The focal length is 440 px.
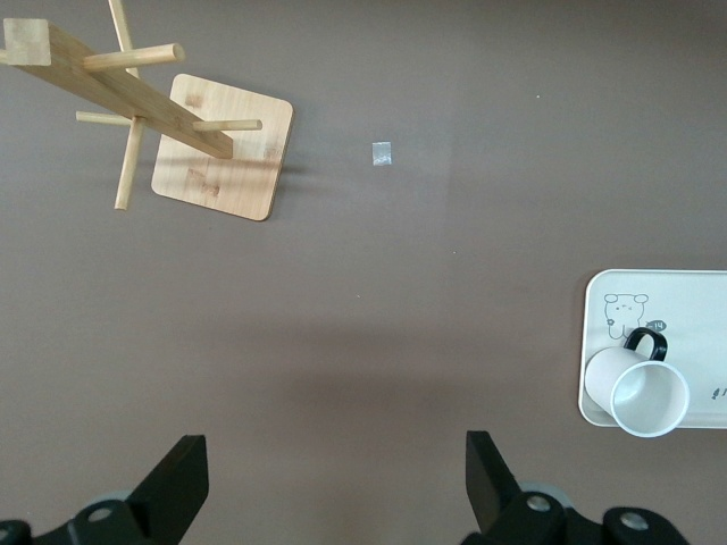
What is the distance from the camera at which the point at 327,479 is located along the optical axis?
62.6 centimetres

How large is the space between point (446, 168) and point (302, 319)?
28.0cm

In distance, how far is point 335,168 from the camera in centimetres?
58.3

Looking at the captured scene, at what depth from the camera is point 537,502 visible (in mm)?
105

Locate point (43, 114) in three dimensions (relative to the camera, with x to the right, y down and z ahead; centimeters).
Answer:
(-43.2, -21.8, 58.2)

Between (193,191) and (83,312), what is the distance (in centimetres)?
23.4

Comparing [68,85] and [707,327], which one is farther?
[707,327]

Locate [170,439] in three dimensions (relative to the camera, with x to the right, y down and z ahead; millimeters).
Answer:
(-280, 232, 624)

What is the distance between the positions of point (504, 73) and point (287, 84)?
283 millimetres

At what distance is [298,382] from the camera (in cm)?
61.3

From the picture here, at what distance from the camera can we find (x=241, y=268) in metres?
0.599

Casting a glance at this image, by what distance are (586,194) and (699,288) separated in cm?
20.1

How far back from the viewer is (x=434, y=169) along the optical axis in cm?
58.1

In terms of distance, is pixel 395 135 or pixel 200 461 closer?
pixel 200 461

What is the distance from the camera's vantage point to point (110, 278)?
603mm

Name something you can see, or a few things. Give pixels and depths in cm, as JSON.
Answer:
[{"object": "tray", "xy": [683, 299], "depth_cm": 59.1}, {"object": "cup", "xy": [648, 397], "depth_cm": 56.7}]

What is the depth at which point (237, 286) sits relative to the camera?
0.601 metres

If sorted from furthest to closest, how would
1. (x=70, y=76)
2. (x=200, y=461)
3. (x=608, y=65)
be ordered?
(x=608, y=65)
(x=70, y=76)
(x=200, y=461)
